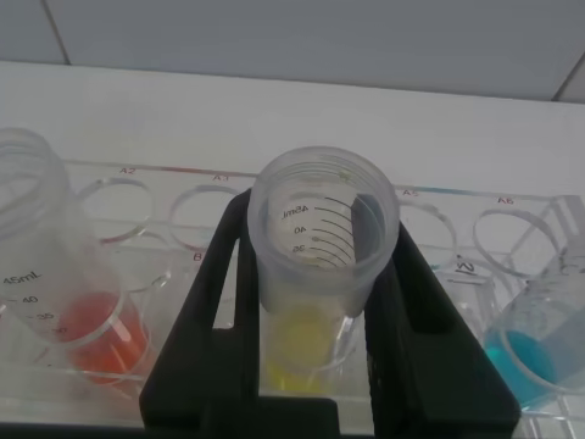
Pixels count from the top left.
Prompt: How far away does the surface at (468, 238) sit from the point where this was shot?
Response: 23.6 centimetres.

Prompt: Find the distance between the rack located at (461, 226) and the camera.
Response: 24.2 centimetres.

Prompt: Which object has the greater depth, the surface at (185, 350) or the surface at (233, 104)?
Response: The surface at (233, 104).

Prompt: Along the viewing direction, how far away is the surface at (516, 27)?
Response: 28.6 centimetres.

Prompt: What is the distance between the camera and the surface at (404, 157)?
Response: 27.8 centimetres.

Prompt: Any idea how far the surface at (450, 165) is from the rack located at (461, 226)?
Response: 5.3 centimetres.

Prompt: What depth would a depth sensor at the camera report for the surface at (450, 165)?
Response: 27.6 centimetres.

